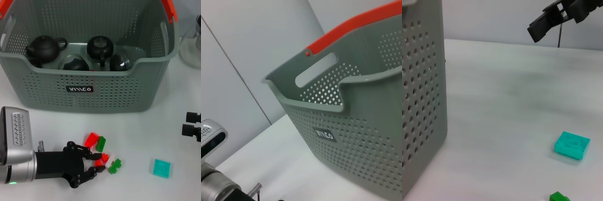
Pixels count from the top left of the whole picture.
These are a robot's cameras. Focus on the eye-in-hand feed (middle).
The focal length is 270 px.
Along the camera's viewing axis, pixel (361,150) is 13.3 inches out.
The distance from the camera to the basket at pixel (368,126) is 11.5 inches.
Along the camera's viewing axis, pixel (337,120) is 13.2 inches out.
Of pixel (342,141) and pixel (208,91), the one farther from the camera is pixel (208,91).
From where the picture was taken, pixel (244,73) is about 34.3 inches away.
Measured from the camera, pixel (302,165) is 22.4 inches away.
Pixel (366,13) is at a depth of 21.6 inches.
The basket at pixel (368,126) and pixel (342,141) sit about 3.1 inches from each other.
